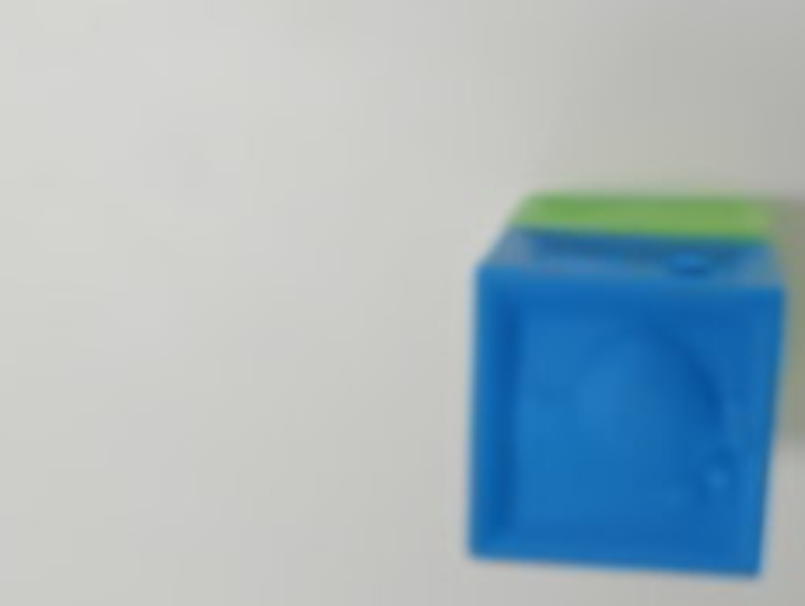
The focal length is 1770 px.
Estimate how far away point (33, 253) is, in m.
0.408
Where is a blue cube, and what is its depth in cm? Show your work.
Location: (628, 341)
Endpoints: (477, 380), (775, 389)
Size in pixels = sqrt((775 - 477)^2 + (389 - 380)^2) = 298 px
Real size: about 5.2 cm
Depth = focal length * real size / size in pixels = 1770 * 5.2 / 298 = 30.9 cm
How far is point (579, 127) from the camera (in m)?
0.399
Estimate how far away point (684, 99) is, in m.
0.397
